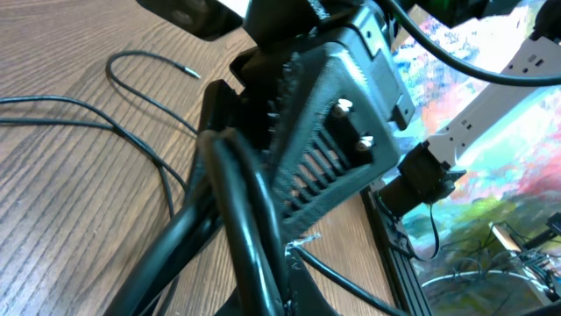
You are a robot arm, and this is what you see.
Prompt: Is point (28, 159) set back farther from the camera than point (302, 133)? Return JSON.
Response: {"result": true}

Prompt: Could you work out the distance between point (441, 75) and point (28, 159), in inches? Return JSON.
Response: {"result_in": 43.0}

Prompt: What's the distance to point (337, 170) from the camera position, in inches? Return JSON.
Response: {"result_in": 4.8}

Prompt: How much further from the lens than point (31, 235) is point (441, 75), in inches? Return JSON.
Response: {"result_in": 30.6}

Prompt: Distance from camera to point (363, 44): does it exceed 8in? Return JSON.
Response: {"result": false}

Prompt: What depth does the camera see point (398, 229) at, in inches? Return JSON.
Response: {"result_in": 19.4}

